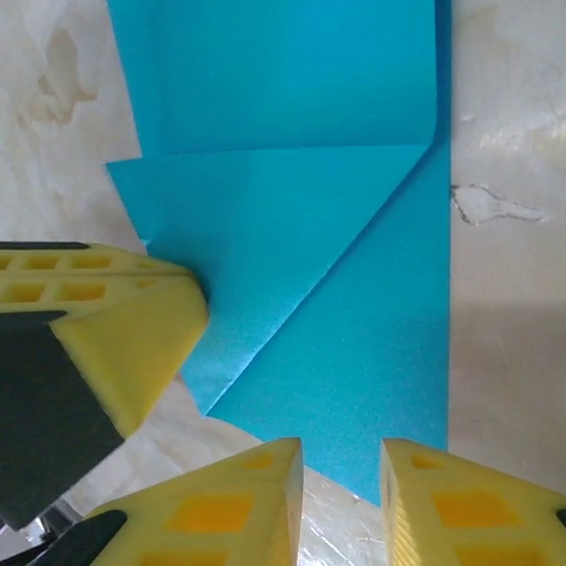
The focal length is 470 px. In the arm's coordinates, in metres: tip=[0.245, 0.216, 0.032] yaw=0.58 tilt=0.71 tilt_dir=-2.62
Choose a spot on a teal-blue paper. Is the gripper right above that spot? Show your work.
Teal-blue paper: at (292, 108)
Spot straight below the gripper: (408, 403)
Gap right in the image ~ -0.031 m
Gap up in the image ~ 0.064 m
Image right, in the arm's axes = (cos(yaw), sin(yaw)) = (cos(0.58), sin(0.58)) = (0.836, 0.548)
Image up, in the arm's axes = (-sin(yaw), cos(yaw)) = (-0.548, 0.836)
Move = gap right * image right + gap up * image up = -0.031 * (0.836, 0.548) + 0.064 * (-0.548, 0.836) = (-0.061, 0.037) m
Goal = tip + move = (0.245, 0.216) + (-0.061, 0.037) = (0.184, 0.253) m
Length of the move = sqrt((-0.061)**2 + 0.037**2) = 0.071 m
Lined up (within 0.02 m)? 0.071 >= 0.02, so no
